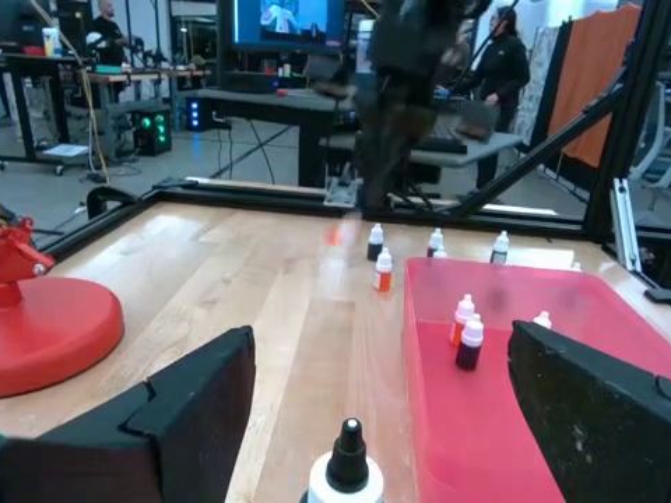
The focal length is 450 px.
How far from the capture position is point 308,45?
1418mm

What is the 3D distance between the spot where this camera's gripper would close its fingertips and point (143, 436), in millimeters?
62

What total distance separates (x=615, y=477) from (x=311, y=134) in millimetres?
1162

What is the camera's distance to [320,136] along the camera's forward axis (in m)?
1.162

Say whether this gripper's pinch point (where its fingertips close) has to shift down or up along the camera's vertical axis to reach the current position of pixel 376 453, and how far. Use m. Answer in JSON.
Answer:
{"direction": "down", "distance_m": 0.117}

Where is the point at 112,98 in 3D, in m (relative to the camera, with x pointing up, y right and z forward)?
(1.364, -1.985, 4.029)

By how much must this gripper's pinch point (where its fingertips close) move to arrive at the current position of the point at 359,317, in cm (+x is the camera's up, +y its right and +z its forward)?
(-4.9, 1.5, 36.3)

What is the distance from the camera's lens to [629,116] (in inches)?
27.21

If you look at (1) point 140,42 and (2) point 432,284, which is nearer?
(2) point 432,284

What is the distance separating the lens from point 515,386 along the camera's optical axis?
101 mm

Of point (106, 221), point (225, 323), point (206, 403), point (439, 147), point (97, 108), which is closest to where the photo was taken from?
point (206, 403)

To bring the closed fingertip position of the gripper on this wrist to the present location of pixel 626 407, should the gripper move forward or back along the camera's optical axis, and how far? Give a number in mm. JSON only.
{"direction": "back", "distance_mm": 42}

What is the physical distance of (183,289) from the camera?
503mm

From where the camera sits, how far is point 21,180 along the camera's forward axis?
11.631 ft

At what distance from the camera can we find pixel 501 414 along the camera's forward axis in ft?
1.145

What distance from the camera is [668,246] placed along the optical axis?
0.775m

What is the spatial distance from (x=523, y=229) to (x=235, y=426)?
2.547ft

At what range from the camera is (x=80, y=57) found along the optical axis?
347.3 centimetres

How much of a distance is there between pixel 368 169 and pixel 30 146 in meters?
4.210

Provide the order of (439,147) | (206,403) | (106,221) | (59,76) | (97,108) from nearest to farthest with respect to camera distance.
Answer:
(206,403) → (106,221) → (439,147) → (59,76) → (97,108)

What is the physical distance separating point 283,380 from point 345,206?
0.461m

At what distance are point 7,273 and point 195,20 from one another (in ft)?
16.061

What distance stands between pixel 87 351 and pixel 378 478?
291 millimetres

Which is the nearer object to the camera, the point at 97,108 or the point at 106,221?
the point at 106,221

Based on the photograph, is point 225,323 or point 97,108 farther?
point 97,108

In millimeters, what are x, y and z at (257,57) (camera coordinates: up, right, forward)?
(556, -222, 1303)

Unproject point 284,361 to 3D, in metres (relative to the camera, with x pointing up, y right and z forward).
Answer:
(-0.095, -0.044, 0.393)
